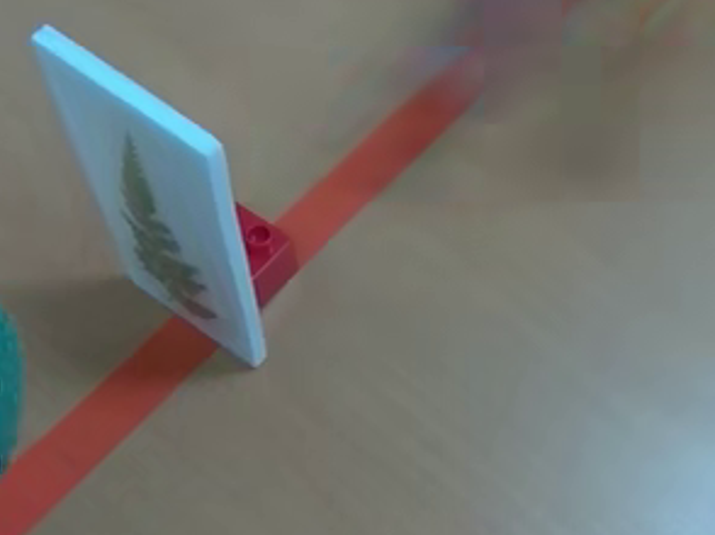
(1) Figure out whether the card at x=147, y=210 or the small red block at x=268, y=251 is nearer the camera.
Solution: the card
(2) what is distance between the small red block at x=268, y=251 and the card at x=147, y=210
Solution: 6.8 centimetres
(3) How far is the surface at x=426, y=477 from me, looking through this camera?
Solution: 30.3 centimetres
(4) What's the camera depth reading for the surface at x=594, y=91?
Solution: 37.0 centimetres
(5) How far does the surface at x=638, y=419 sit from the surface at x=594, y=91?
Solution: 13.5 centimetres
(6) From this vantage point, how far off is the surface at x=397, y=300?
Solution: 33.3 centimetres
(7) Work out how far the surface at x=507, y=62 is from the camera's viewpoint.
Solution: 37.8 centimetres
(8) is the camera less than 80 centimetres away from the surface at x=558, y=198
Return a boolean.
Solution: true
